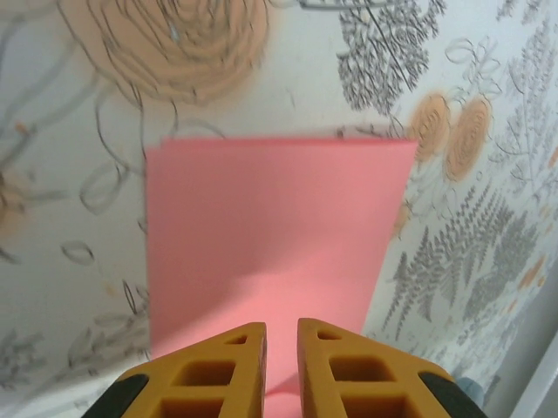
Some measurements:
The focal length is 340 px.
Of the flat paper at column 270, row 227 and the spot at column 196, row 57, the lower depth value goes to the spot at column 196, row 57.
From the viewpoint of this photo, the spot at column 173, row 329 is 9.3 centimeters away.
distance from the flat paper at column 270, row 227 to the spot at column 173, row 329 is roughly 3.9 centimeters
